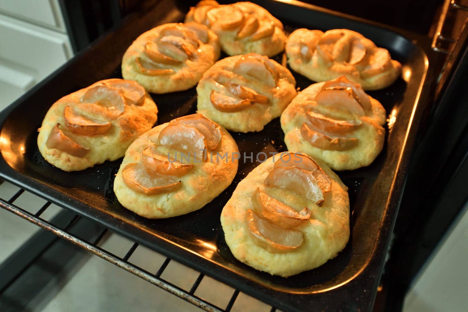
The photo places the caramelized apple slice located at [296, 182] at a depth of 48.2 centimetres.
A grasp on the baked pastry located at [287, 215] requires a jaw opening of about 11.0 centimetres.
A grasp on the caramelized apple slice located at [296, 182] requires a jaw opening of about 2.1 centimetres.
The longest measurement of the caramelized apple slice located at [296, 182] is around 4.9 centimetres.
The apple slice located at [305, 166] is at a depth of 49.9 centimetres.
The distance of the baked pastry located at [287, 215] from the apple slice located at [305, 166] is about 6.2 centimetres.
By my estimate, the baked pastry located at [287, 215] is 45.5 centimetres from the camera.
